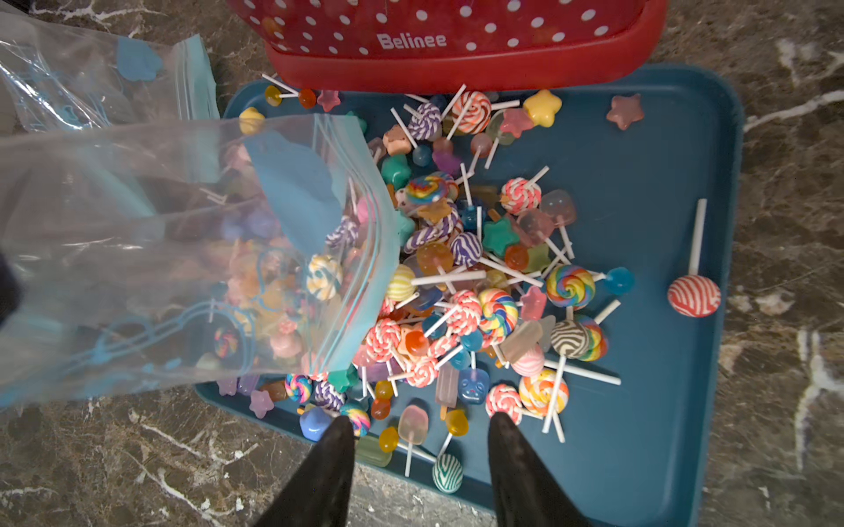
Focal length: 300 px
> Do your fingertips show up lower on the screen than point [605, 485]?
no
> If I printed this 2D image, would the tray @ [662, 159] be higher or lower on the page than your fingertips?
higher
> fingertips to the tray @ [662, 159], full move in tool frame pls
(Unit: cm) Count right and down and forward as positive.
(14.5, -6.0, 12.5)
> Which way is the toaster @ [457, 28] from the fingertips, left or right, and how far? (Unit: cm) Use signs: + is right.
1.9
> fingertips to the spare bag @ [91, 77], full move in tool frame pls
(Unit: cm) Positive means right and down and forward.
(-25.4, -10.4, 19.6)
